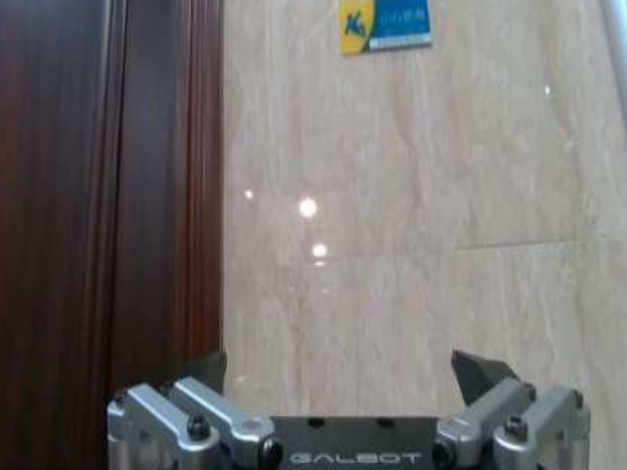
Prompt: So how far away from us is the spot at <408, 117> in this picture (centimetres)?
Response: 69.1 centimetres

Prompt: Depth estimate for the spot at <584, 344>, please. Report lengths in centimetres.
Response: 61.9 centimetres

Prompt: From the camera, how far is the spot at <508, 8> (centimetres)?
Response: 71.1 centimetres

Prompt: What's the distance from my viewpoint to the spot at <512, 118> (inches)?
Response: 26.7 inches

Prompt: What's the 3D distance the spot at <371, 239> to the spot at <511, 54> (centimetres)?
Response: 30.0 centimetres

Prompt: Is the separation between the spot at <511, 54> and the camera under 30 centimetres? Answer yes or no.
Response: no

